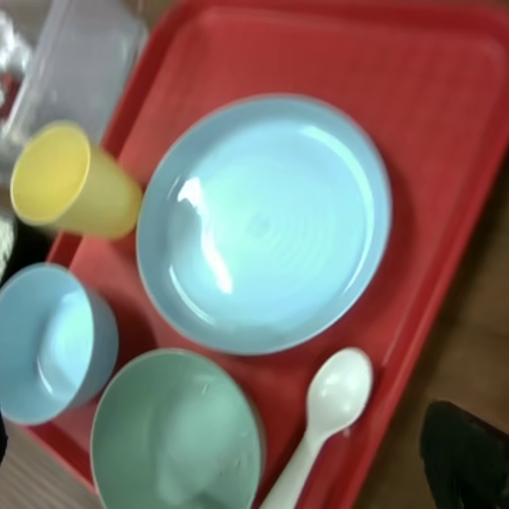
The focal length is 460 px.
Report the depth value at the red tray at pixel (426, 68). Answer: 30.9 cm
How far forward until the jaws are level with the yellow cup? Answer: 28.3 cm
In the gripper's frame, what is the left/right and up/down move toward the red tray? Answer: right 14.6 cm / up 5.7 cm
From the jaws, how far left or right is the yellow cup? Answer: left 12.5 cm
